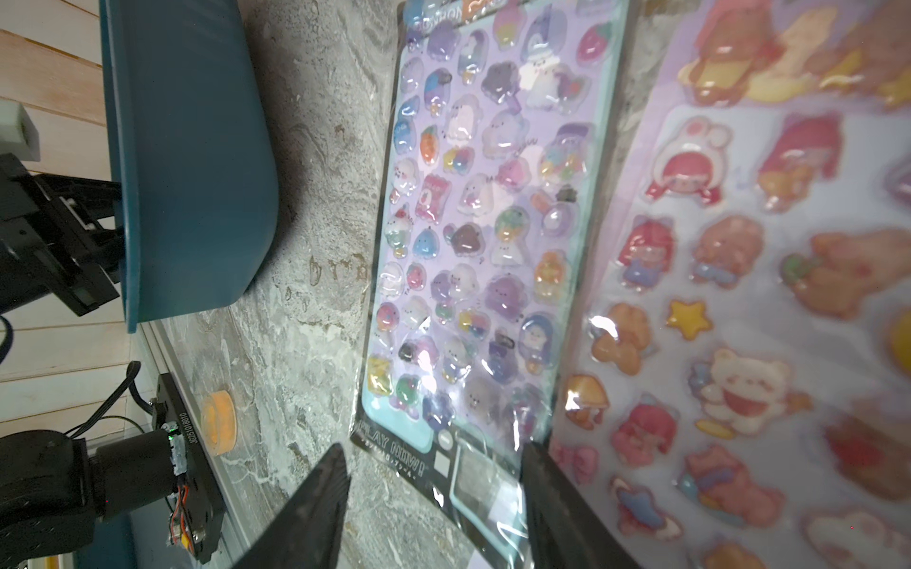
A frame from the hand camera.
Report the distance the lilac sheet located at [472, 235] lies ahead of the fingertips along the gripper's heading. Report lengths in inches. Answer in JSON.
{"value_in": 2}

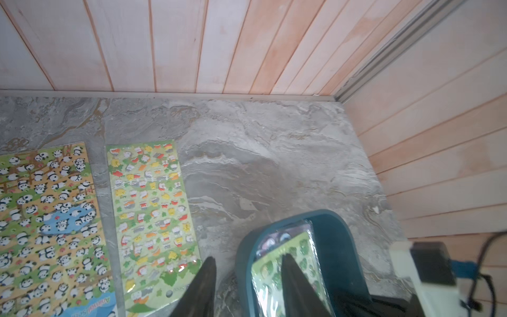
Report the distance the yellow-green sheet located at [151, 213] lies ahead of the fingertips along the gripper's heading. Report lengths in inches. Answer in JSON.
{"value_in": 5}

